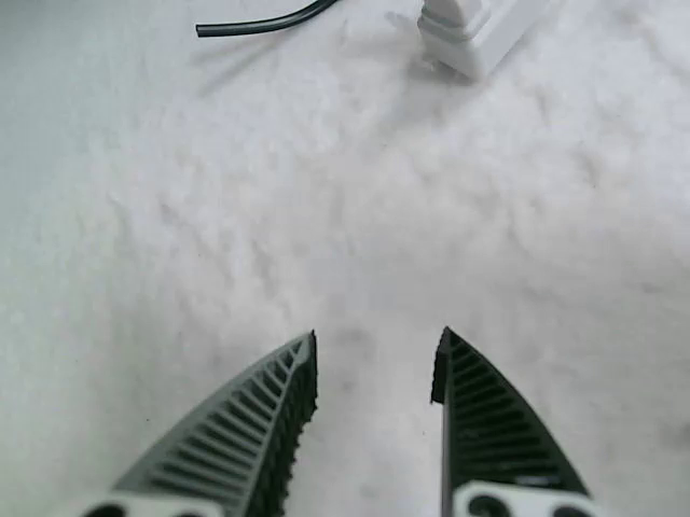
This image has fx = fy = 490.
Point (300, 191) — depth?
7.5 in
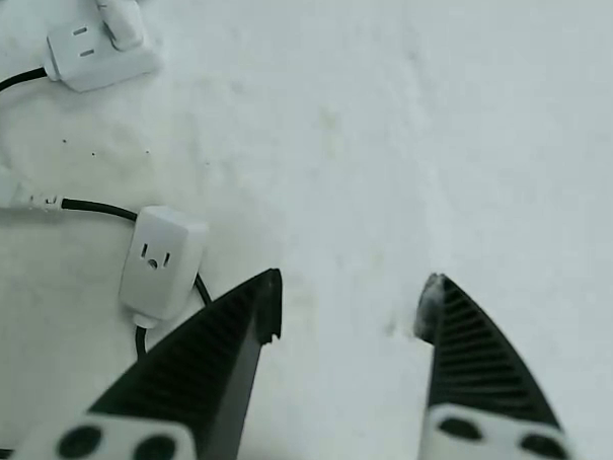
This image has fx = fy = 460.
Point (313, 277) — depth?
8.7 in
